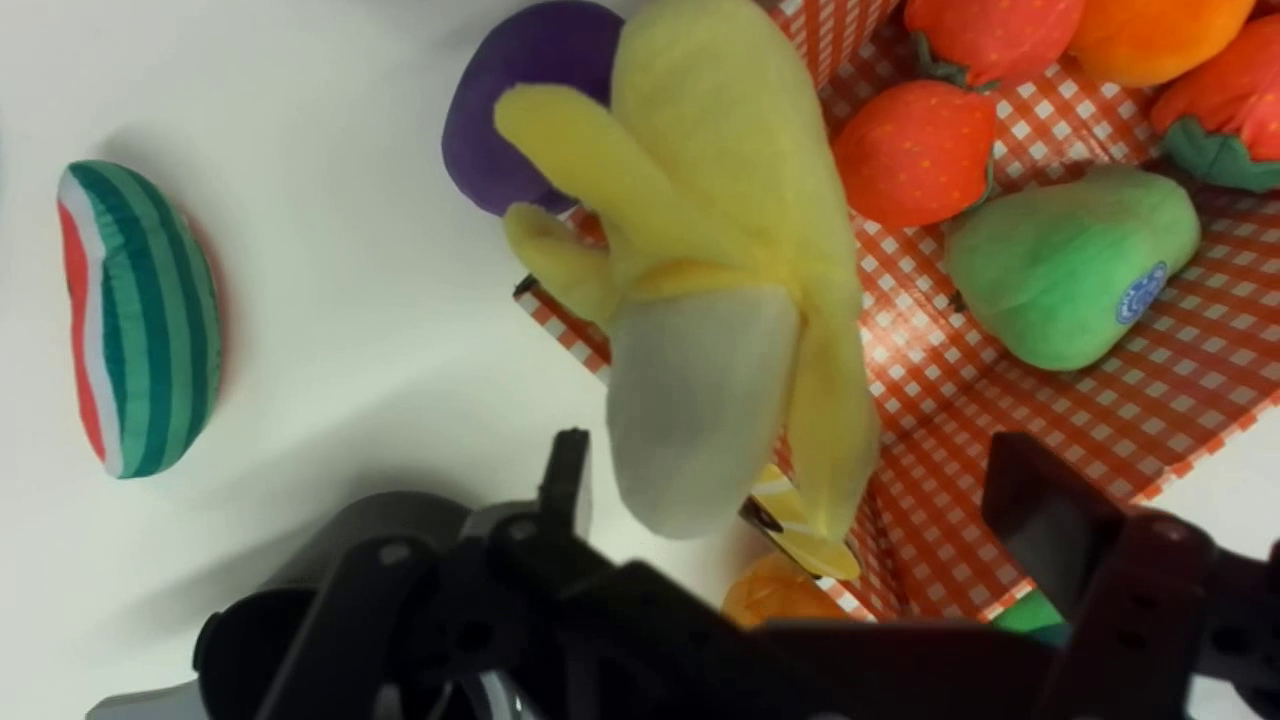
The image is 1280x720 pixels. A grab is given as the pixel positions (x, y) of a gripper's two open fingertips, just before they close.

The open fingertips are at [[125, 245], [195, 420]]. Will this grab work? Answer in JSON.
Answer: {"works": false, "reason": "too_narrow"}

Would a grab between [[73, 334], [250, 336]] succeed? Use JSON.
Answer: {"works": true}

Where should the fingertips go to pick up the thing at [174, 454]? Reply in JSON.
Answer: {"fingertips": [[53, 291], [255, 325]]}

